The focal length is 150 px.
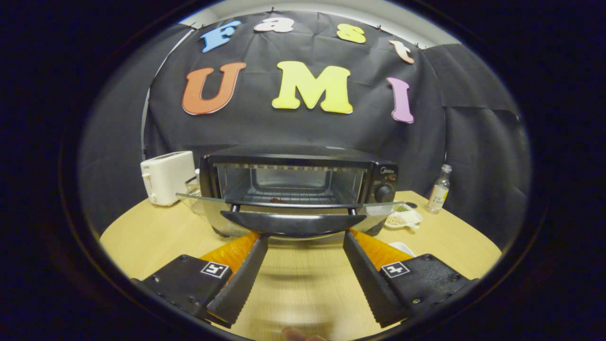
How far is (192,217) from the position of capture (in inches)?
11.93

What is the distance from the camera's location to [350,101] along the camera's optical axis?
600 mm

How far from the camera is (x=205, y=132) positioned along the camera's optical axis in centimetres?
53.4

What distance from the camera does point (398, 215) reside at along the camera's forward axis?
371 mm

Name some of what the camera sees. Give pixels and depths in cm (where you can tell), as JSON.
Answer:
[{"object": "wire rack", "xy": [293, 192]}, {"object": "small glass bottle", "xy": [439, 190]}, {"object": "white toaster", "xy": [166, 177]}, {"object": "white divided dish", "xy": [403, 217], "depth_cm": 35.7}, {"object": "black toaster oven", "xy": [303, 163], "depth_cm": 22.1}, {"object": "black handle", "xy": [293, 222]}]

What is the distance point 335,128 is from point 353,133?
89 mm

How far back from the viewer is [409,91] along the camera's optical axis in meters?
0.587

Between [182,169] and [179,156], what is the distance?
5.7 centimetres

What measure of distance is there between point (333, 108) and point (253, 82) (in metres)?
0.383

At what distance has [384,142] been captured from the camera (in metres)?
0.661

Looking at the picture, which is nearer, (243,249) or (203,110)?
(243,249)

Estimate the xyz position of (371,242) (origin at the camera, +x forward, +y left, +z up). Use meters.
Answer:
(0.109, -0.055, -0.068)

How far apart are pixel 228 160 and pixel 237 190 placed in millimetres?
141

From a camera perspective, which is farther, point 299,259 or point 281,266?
point 299,259

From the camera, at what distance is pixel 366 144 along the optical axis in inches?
25.71

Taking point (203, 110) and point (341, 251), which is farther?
point (203, 110)

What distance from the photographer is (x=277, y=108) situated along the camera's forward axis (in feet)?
1.865

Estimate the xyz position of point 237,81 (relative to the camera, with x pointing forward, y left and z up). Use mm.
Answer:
(501, 308, 468)
